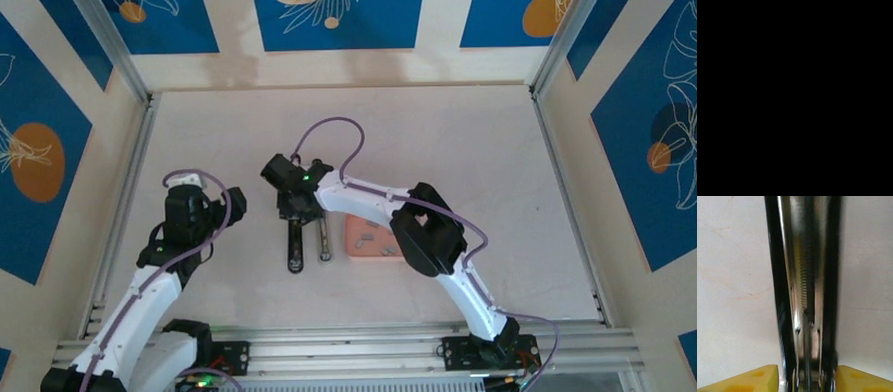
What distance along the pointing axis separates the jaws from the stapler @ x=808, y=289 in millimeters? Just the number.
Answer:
20
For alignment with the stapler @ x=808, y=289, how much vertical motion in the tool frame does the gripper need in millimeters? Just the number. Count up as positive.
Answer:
+38
